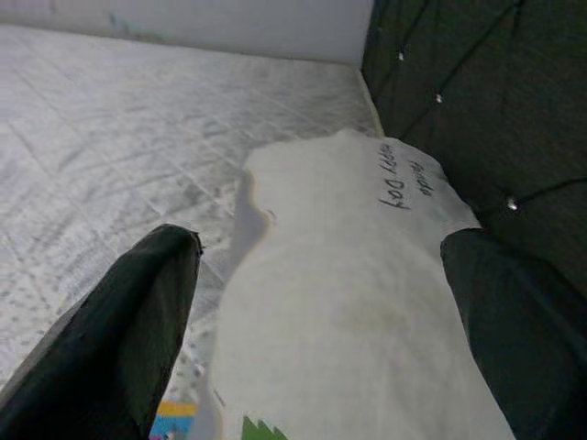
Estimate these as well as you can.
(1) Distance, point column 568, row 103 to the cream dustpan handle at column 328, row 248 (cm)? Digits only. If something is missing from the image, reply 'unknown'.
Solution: unknown
